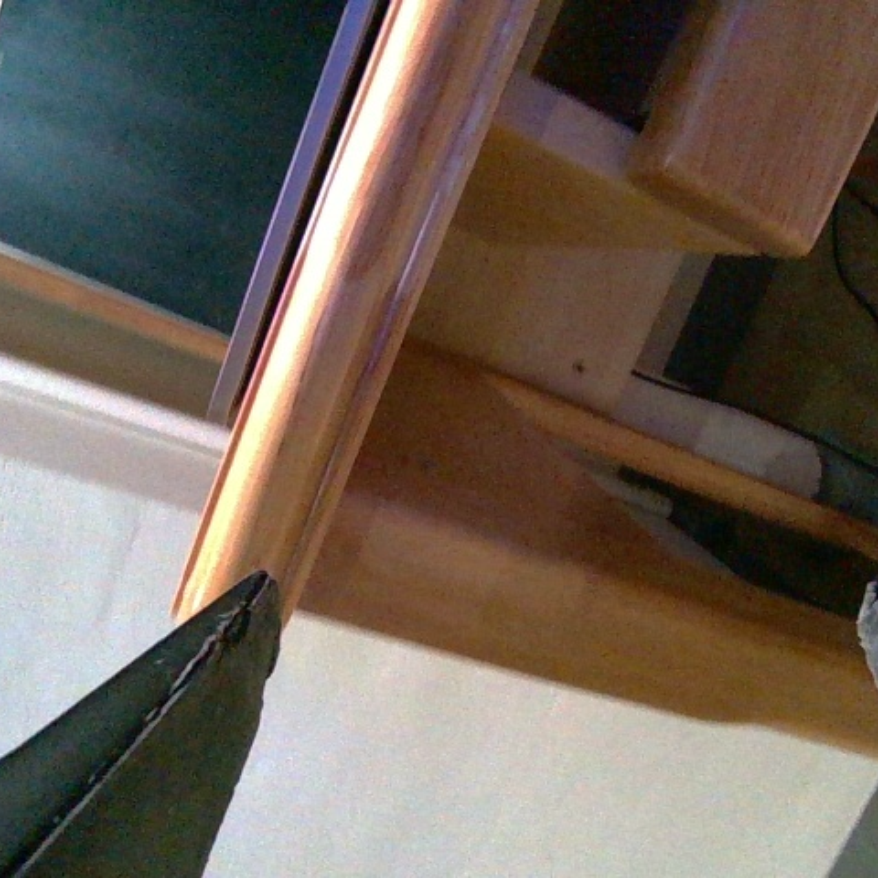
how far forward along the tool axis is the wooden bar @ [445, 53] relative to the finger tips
0.083 m.
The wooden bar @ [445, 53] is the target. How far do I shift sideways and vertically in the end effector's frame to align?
Left: 0.020 m; up: 0.065 m.
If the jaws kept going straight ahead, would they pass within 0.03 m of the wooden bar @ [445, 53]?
No.
